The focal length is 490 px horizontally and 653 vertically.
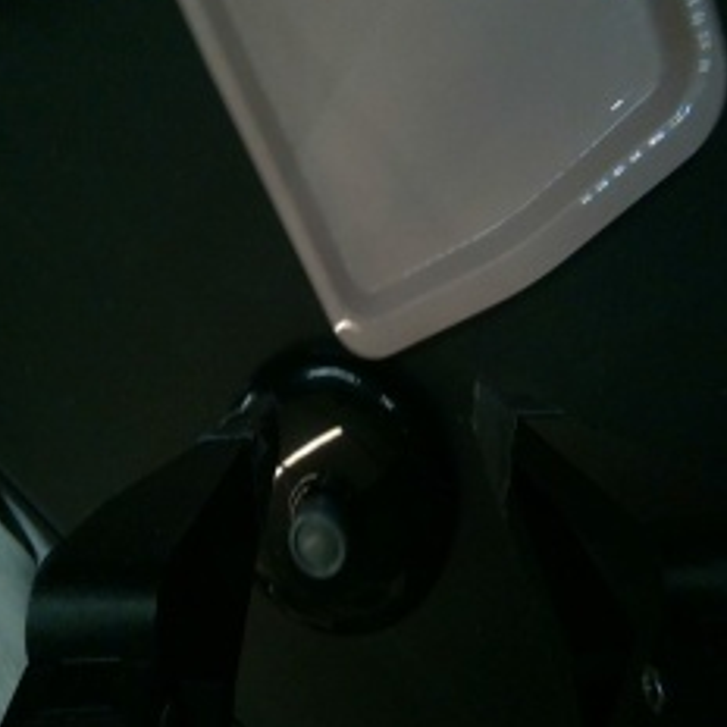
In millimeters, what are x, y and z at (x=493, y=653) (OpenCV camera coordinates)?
(65, 109, 249)

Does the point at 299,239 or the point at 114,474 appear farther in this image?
the point at 114,474

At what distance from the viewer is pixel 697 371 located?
199 mm

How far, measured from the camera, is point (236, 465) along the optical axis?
0.343 feet

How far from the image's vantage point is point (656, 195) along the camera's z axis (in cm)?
18.7

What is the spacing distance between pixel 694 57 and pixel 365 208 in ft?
0.410

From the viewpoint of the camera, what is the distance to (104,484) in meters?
0.278

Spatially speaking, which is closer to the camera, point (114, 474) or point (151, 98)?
point (151, 98)

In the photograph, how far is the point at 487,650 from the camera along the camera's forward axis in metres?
0.250

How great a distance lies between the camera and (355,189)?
207mm

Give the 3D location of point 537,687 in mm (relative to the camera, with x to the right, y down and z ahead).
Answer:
(87, 122, 249)

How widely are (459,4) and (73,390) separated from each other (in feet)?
0.793

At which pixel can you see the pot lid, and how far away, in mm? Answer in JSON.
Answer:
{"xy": [327, 518], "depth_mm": 210}

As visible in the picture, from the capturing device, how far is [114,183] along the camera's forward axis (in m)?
0.233

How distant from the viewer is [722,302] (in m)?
0.191

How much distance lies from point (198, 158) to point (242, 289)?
0.049 meters

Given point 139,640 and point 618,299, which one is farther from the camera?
point 618,299

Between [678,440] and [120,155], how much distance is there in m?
0.267
